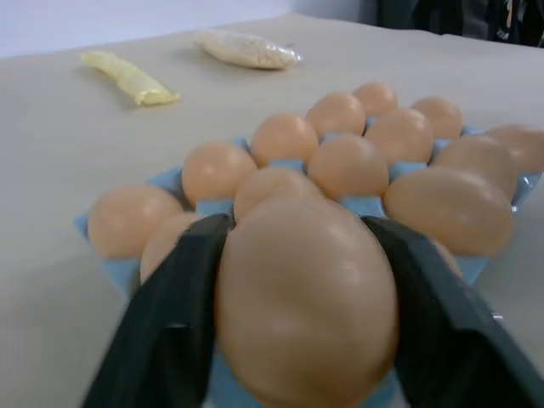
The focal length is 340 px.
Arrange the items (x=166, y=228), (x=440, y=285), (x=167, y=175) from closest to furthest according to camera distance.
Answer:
(x=440, y=285), (x=166, y=228), (x=167, y=175)

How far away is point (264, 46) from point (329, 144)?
0.30m

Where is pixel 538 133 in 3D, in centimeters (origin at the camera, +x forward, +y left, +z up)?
(18.0, -14.6, 3.9)

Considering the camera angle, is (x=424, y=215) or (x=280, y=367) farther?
(x=424, y=215)

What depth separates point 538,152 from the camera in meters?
0.17

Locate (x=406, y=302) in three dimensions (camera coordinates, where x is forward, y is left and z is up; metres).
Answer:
(0.068, -0.027, -0.020)

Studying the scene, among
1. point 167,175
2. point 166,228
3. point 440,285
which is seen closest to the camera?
point 440,285

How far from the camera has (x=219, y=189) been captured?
0.491 feet

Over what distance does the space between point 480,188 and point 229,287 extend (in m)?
0.11

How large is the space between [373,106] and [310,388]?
21.0cm

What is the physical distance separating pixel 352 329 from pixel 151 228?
9.2 centimetres

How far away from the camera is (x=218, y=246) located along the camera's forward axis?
8.0 centimetres

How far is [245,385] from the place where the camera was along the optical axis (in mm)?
68

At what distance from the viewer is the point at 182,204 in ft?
0.53

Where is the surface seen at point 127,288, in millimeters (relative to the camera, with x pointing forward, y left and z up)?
(116, 50, -29)

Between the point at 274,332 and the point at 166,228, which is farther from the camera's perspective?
the point at 166,228

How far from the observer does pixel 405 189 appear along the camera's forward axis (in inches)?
5.41

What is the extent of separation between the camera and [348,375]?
6.2 cm

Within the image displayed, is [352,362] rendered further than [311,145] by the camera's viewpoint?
No

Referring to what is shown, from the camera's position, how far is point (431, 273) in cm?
6.4

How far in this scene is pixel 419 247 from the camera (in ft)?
0.24

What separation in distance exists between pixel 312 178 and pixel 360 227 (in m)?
0.08
